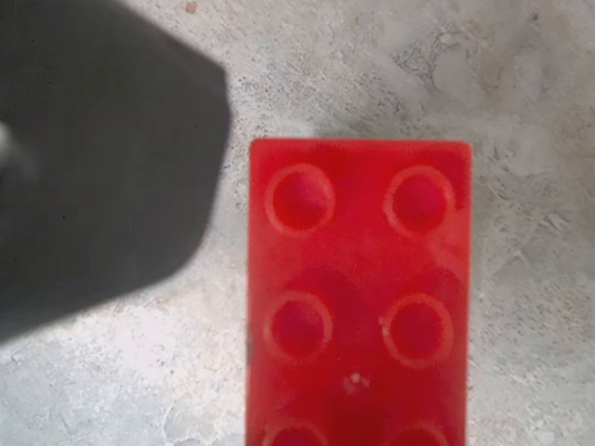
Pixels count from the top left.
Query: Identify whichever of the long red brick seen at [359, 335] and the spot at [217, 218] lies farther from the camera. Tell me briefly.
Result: It would be the spot at [217, 218].
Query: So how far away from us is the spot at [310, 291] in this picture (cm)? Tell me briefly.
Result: 8.9 cm or so.
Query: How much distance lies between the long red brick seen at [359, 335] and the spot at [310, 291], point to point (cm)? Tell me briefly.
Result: About 0.9 cm.
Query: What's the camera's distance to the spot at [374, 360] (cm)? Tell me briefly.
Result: Depth: 8.8 cm.
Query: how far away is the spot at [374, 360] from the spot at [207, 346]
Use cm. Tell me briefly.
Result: Straight line: 11.8 cm.
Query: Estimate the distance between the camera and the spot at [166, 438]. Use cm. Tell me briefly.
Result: The depth is 20.5 cm.
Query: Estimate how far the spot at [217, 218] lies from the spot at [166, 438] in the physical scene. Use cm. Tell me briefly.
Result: Approximately 6.3 cm.
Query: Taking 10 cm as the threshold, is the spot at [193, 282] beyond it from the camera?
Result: yes
